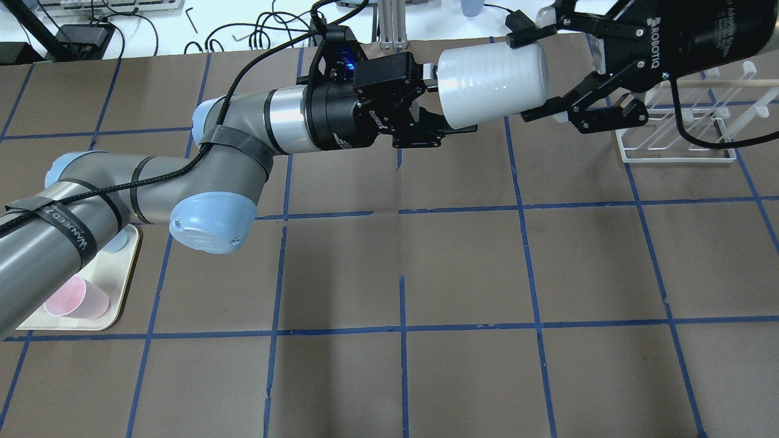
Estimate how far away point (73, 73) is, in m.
1.10
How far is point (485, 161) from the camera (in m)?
0.92
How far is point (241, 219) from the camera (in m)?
0.44
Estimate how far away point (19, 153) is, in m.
1.00
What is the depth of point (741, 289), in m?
0.79
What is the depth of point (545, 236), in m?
0.84
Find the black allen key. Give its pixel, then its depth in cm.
(187, 11), 129.0 cm
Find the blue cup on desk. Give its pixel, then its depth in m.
(471, 8), 1.190 m
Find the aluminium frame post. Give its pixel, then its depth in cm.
(392, 16), 97.9 cm
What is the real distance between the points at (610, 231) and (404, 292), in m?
0.43
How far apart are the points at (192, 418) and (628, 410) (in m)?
0.75
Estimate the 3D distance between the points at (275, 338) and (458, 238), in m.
0.40
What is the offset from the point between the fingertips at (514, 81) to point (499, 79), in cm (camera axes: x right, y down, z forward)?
-1.9, 0.6, -2.0
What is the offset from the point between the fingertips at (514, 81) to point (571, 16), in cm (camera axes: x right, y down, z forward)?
3.3, -3.8, -4.1
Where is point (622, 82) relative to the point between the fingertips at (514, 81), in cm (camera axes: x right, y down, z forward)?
8.5, 0.8, -2.0
